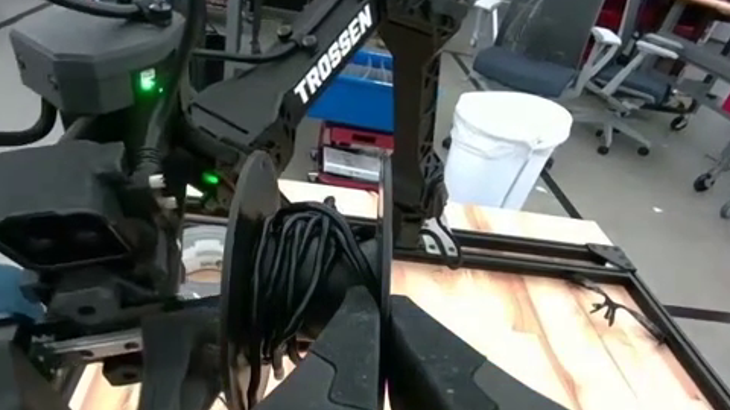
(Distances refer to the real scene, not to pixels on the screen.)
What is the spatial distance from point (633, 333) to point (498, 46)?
269.9 centimetres

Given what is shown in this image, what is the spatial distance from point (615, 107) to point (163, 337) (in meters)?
3.91

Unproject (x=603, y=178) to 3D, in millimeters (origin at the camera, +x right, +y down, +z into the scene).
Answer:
(1455, -160, 3110)

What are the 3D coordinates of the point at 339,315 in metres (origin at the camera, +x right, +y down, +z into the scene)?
(-0.005, 0.020, 0.090)

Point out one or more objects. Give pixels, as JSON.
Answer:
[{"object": "bunched dark cord", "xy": [295, 263]}]

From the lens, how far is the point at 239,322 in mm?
114

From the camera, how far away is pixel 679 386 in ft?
2.04

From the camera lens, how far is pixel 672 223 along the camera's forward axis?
278.2 centimetres

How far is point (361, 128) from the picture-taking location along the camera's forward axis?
2225 millimetres

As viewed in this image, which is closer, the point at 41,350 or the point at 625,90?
the point at 41,350

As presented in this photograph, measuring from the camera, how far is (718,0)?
3.40 m

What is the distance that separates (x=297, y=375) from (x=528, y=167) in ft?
6.43

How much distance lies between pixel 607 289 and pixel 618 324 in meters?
0.07

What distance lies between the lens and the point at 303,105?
35.7cm

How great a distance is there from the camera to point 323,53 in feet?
1.18

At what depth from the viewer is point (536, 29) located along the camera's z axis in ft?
9.72

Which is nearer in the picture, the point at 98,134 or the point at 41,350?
the point at 41,350

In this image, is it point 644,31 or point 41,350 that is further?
point 644,31
